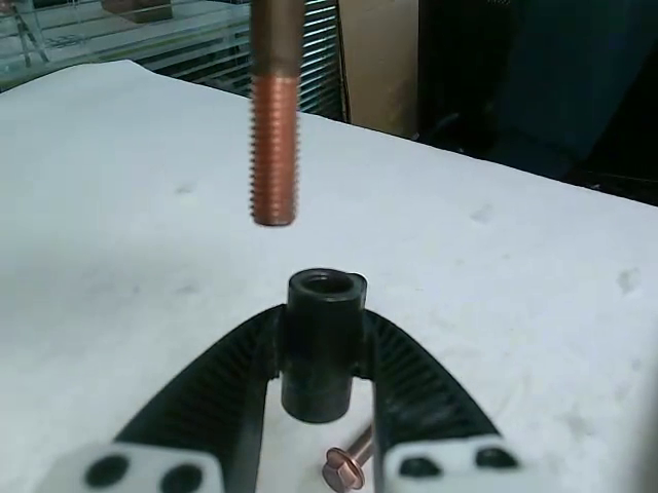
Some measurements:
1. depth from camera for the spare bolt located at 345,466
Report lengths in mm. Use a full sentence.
The photo places the spare bolt located at 345,466 at a depth of 199mm.
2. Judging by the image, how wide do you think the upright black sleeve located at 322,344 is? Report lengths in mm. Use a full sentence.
The upright black sleeve located at 322,344 has a width of 22mm.
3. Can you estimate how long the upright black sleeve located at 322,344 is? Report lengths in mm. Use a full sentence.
Tip to tip, the upright black sleeve located at 322,344 measures about 42mm.
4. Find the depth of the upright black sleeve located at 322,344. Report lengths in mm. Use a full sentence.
Looking through the camera, the upright black sleeve located at 322,344 is about 118mm away.
